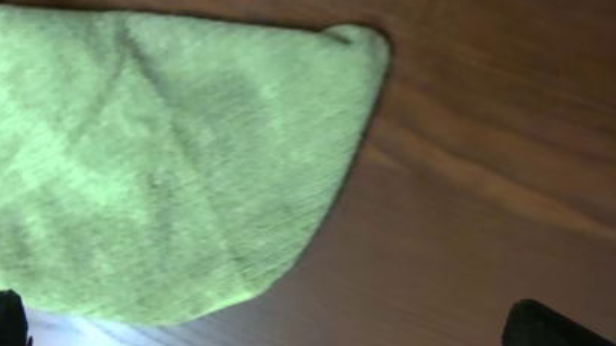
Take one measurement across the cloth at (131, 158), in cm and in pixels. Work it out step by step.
Physical size ≈ 19.5 cm
Edges: (111, 318), (150, 14)
Size in pixels = sqrt((150 - 111)^2 + (318 - 14)^2) = 306 px
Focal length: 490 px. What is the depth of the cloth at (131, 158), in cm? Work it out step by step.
Depth = focal length * physical size / size in pixels = 490 * 19.5 / 306 = 31.2 cm
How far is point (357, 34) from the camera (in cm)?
29.5
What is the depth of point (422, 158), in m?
0.309
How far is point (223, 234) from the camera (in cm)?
30.5
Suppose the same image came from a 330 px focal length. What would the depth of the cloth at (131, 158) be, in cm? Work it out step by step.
Depth = focal length * physical size / size in pixels = 330 * 19.5 / 306 = 21.0 cm
